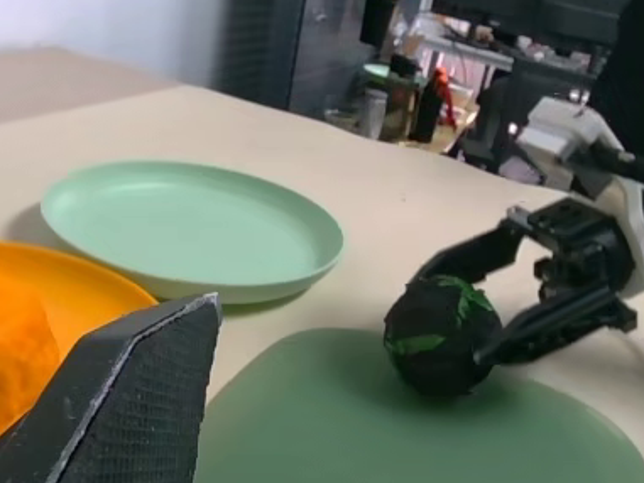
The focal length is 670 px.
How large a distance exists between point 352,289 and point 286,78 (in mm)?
830

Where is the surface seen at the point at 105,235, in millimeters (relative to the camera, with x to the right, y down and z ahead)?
(-131, -3, 423)

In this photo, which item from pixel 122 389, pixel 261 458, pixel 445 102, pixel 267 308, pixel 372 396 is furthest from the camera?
pixel 445 102

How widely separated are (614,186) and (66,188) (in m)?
0.331

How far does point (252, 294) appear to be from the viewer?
372mm

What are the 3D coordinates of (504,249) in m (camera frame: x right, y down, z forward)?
(0.102, 0.004, 0.366)

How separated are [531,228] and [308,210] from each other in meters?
0.193

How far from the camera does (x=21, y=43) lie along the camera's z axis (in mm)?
846

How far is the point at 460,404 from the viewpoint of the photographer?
33.1 centimetres

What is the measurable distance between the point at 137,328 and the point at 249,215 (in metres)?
0.425

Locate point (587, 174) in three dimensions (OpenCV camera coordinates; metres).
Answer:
(0.135, -0.034, 0.328)

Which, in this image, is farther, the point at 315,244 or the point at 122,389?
the point at 315,244

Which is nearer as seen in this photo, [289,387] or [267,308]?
[289,387]

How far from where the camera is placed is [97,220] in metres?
0.436

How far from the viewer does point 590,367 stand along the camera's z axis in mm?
390

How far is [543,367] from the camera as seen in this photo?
1.246 ft

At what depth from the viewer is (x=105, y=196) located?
0.471 m

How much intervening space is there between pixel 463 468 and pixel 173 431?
23.3cm

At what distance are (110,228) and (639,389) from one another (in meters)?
0.338

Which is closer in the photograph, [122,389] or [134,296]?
[122,389]

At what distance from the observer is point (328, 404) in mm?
314

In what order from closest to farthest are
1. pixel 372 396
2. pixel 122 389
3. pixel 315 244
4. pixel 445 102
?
pixel 122 389 < pixel 372 396 < pixel 315 244 < pixel 445 102

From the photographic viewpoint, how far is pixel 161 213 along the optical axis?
18.62 inches
